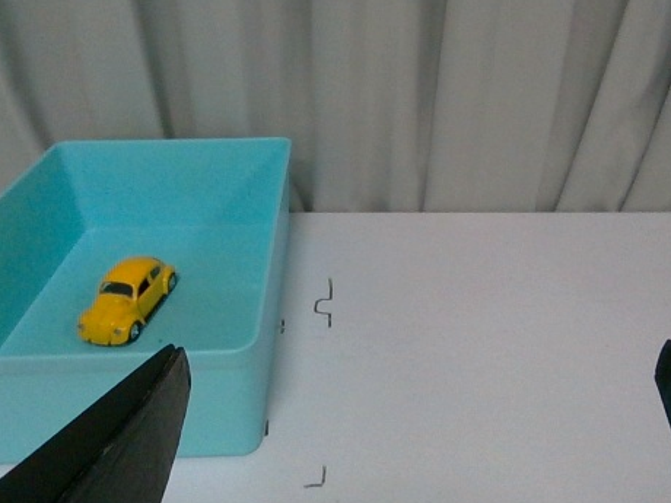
### If I'm looking through this camera, how far away is the point at <381, 169>? Roughly is fine.
approximately 618 mm

### Does the point at <375, 172> lie farther from the camera than the point at <99, 484>?
yes

### how about the point at <26, 325>, is it farther than 300 mm from the camera
yes

